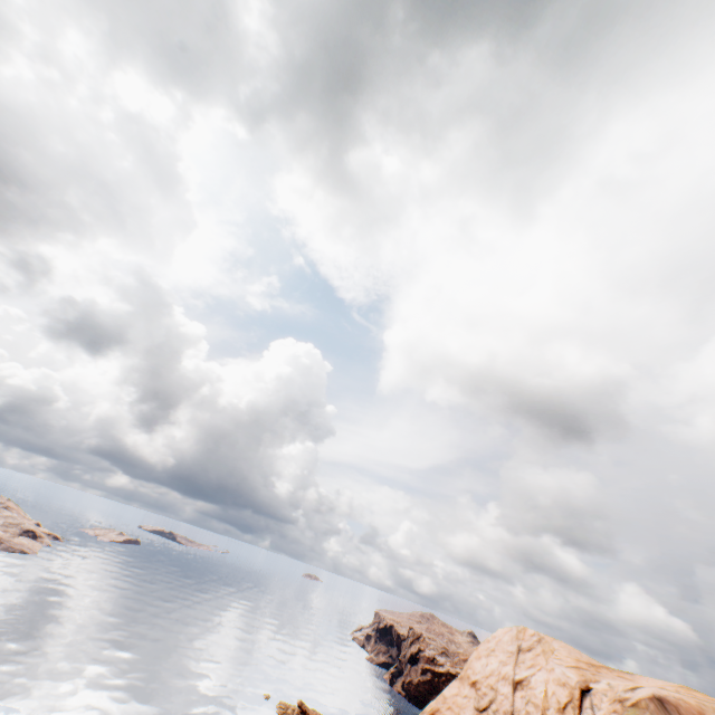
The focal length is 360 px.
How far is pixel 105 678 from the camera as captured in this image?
2384 inches

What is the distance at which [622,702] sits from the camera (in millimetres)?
30438

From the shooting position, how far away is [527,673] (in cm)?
4516

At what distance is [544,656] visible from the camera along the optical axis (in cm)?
4522

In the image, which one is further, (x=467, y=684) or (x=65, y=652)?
(x=65, y=652)

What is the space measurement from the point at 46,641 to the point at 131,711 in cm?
2583

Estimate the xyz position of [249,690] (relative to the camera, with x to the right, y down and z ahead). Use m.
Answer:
(-21.88, 67.69, 72.56)

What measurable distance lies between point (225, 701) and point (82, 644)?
99.3 ft

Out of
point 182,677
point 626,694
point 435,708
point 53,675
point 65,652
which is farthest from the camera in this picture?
point 182,677

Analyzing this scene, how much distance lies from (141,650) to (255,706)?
2725 cm

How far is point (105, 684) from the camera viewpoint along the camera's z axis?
193 feet

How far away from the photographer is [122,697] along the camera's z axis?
187ft

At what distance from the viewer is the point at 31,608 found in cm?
7750

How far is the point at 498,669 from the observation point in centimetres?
4816

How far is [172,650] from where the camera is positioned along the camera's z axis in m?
79.3

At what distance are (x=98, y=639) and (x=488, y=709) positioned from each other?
76.3m

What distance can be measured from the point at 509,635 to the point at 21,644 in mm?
82267

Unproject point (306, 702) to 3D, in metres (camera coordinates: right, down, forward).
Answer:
(-10.78, 73.09, 75.81)

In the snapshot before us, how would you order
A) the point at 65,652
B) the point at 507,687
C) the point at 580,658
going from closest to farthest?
1. the point at 580,658
2. the point at 507,687
3. the point at 65,652

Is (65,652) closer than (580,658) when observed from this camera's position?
No

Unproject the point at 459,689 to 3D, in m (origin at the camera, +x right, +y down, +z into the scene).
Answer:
(14.34, 46.63, 50.16)

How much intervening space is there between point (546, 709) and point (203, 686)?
209 feet

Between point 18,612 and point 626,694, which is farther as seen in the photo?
point 18,612
